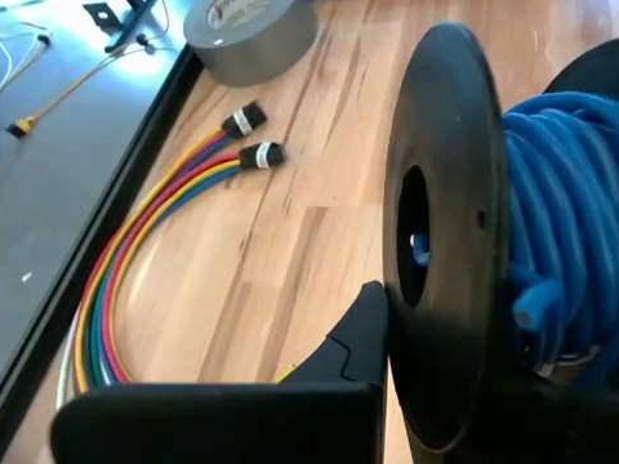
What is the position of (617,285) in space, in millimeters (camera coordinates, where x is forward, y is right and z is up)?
(60, 47, -8)

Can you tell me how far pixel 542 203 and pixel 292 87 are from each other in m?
0.387

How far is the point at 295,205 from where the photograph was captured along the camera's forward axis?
341mm

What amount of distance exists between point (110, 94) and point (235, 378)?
7.682ft

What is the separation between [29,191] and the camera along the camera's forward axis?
202.7cm

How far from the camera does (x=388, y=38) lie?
40.6cm

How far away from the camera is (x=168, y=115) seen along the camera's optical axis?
1.499 feet

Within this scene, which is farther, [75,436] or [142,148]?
[142,148]

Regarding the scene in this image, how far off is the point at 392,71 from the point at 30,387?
0.399 metres

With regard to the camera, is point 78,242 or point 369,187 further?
point 78,242

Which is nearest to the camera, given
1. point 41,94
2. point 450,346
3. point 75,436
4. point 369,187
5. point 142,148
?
point 75,436

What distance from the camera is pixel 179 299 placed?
0.335m

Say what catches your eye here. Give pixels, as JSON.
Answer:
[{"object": "black reel", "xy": [442, 221]}]

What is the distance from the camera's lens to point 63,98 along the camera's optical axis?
239.4 cm

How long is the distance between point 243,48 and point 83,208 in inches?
64.93

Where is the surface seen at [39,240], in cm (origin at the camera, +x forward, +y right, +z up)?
(180.3, -111.3, -3.5)

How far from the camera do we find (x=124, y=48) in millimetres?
2482

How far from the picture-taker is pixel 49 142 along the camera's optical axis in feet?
7.215
